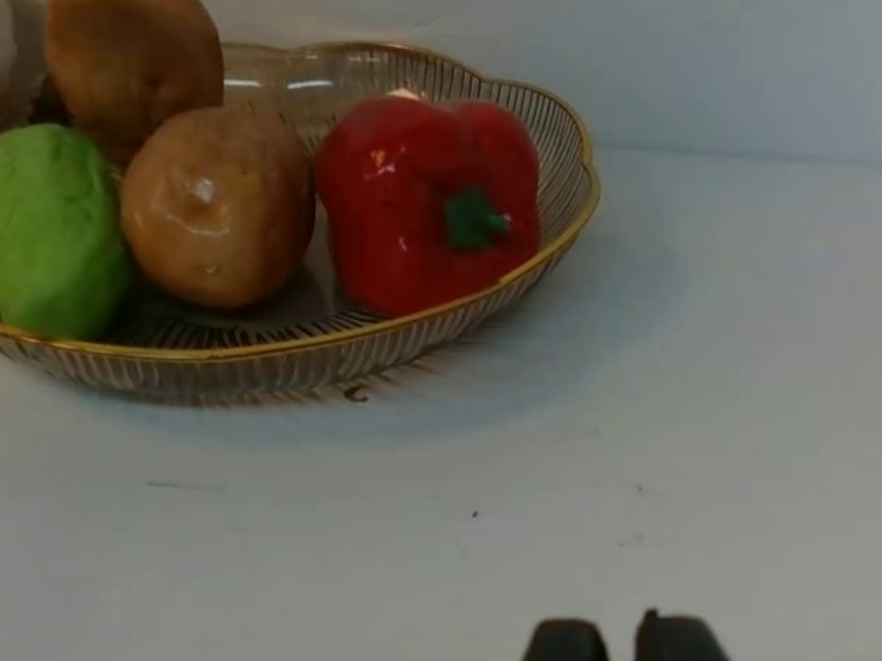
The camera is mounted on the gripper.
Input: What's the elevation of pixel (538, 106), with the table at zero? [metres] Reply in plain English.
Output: Its height is 0.040 metres.
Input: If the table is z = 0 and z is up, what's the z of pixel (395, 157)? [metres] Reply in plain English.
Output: It's 0.063 metres up.
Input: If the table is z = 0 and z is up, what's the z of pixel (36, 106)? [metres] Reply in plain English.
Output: Its height is 0.033 metres.
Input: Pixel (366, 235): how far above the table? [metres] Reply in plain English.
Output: Its height is 0.041 metres.
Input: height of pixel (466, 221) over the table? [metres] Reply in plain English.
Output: It's 0.045 metres up.
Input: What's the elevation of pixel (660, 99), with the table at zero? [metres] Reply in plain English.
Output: Its height is 0.021 metres.
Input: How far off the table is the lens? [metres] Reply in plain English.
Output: The camera is at 0.244 metres.
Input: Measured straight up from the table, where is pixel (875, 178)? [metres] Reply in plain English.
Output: It's 0.000 metres up.
